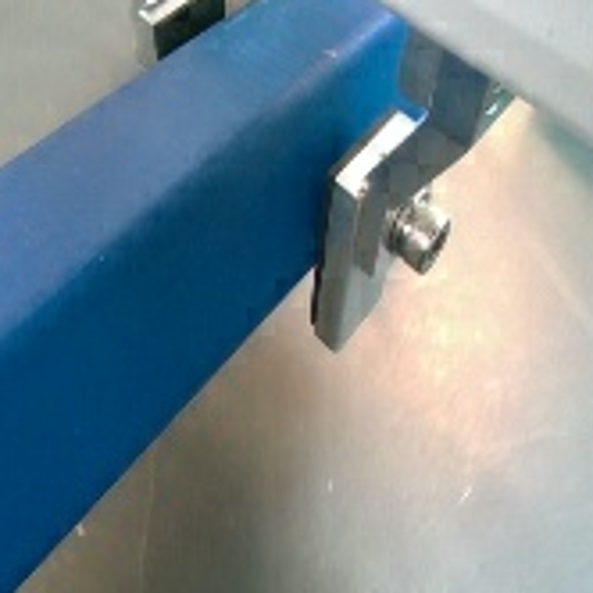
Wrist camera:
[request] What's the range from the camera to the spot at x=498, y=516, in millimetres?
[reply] roughly 179 mm
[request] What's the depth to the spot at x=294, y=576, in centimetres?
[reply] roughly 16.0 cm
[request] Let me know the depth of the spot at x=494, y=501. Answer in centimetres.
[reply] roughly 18.2 cm
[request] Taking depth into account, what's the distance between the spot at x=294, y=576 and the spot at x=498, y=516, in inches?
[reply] roughly 2.6 in
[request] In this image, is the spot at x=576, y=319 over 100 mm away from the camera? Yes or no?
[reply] yes
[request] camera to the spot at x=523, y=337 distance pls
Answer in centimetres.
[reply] roughly 22.0 cm
